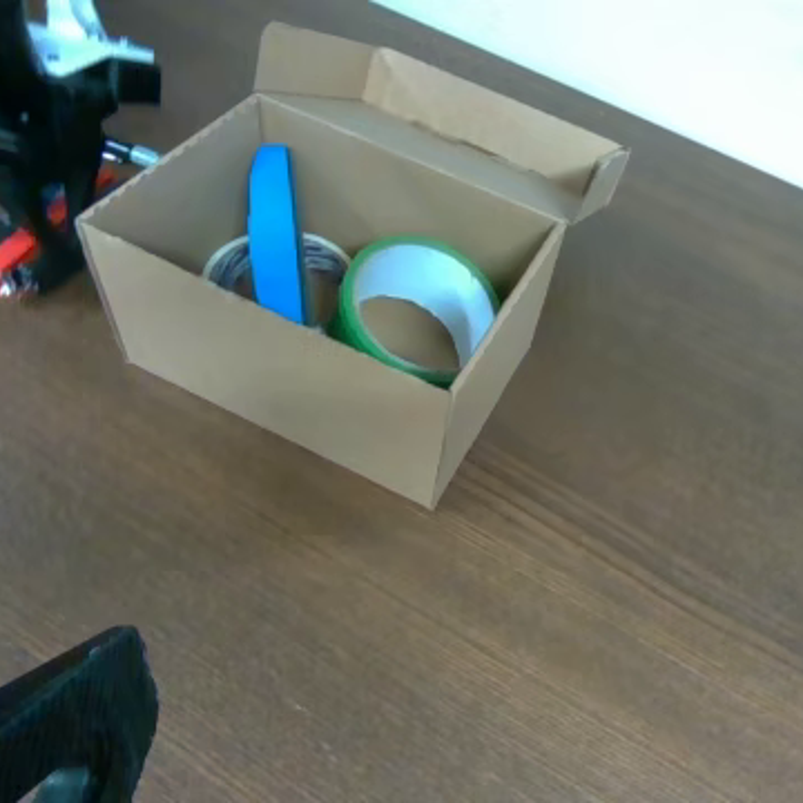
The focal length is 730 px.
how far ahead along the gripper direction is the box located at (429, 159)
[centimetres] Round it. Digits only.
35
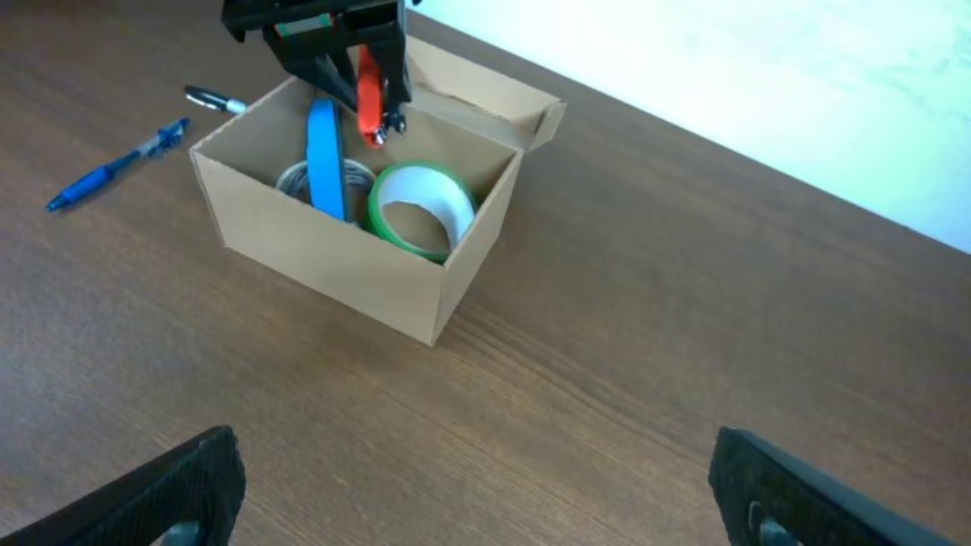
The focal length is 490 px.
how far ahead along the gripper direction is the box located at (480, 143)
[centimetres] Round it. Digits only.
32
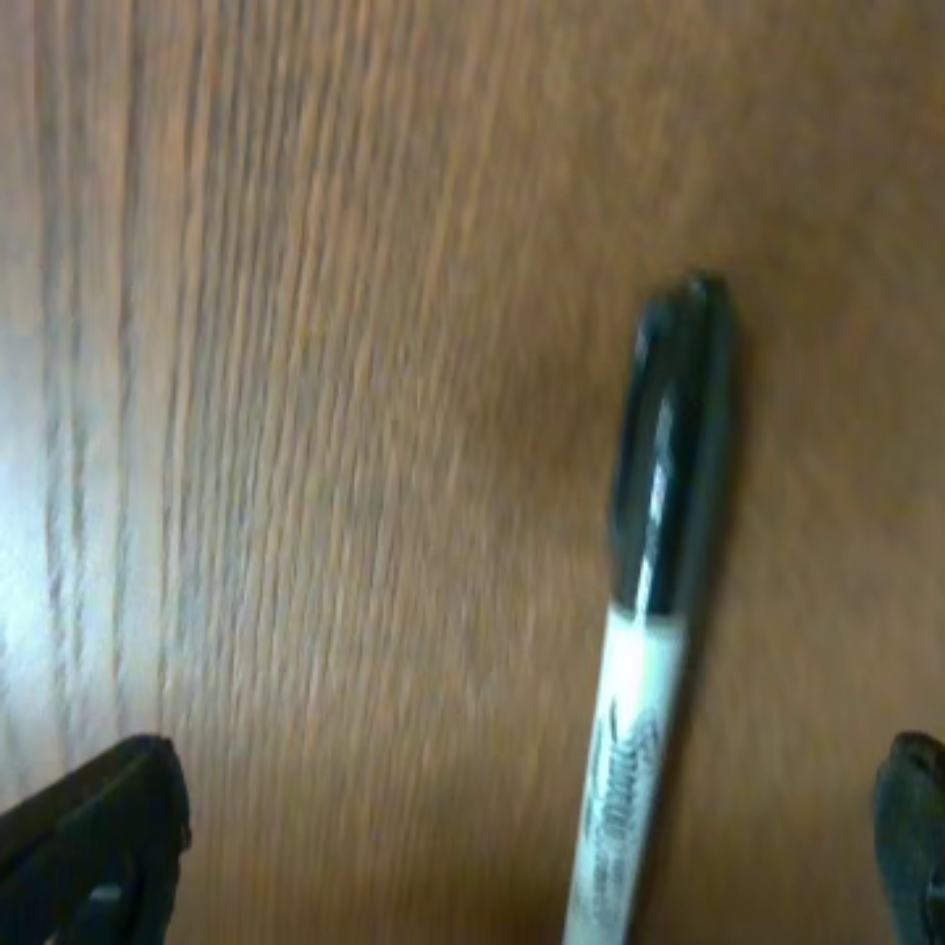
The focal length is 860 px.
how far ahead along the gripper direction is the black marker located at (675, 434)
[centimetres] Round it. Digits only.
4
